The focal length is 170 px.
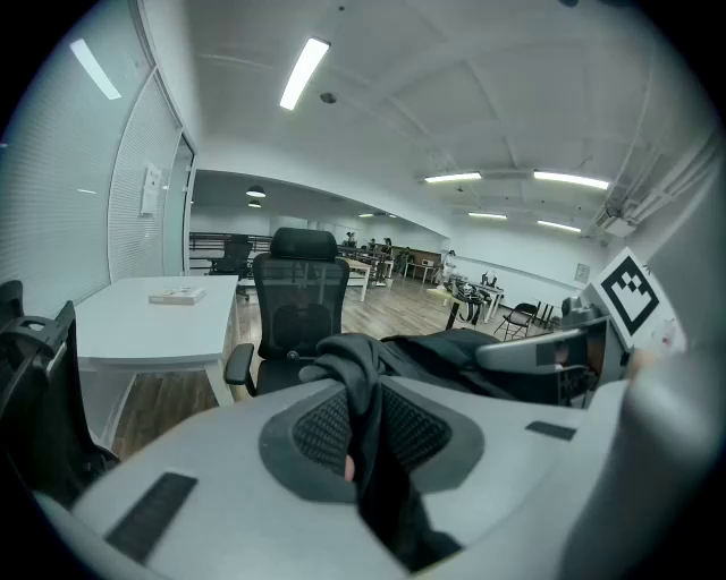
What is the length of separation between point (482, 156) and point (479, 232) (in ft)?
9.842

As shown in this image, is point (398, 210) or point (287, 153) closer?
point (287, 153)

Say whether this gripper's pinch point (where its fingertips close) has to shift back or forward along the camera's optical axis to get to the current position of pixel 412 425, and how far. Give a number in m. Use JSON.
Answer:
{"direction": "back", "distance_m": 0.038}

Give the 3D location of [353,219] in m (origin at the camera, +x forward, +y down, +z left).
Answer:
(4.860, -2.142, 0.294)

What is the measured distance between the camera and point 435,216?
16.054 feet

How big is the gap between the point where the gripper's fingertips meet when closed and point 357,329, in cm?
216.5

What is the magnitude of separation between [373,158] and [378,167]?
1.023 ft

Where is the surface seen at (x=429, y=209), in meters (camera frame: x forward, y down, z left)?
(4.689, -2.481, -1.992)

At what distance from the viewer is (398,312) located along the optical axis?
3035mm

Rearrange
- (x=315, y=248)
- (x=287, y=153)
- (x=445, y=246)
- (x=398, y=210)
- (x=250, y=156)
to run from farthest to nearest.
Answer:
(x=445, y=246), (x=398, y=210), (x=287, y=153), (x=250, y=156), (x=315, y=248)

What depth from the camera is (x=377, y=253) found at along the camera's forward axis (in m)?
4.597

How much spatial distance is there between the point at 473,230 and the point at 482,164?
2.725 meters

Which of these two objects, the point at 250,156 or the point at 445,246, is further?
the point at 445,246

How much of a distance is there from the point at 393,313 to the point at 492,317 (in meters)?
2.574

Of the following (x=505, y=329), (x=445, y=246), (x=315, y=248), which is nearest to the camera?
(x=315, y=248)

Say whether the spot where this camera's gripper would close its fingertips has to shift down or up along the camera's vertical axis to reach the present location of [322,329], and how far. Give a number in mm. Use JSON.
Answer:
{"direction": "down", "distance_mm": 160}

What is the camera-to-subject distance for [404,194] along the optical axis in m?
4.109

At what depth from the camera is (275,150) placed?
2.378 m

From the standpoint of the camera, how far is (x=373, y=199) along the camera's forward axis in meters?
3.715

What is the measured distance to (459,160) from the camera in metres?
2.704

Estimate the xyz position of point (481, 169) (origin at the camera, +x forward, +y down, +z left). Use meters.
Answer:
(2.727, -2.570, -2.488)

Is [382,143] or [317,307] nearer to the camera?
[317,307]

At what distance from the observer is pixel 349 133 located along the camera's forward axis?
2422 mm

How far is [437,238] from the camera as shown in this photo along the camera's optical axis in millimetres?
5527

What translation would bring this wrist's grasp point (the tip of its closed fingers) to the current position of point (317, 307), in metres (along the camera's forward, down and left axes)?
(0.799, 0.037, 0.259)

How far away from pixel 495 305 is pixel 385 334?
344.8cm

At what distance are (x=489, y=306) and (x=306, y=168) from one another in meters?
4.780
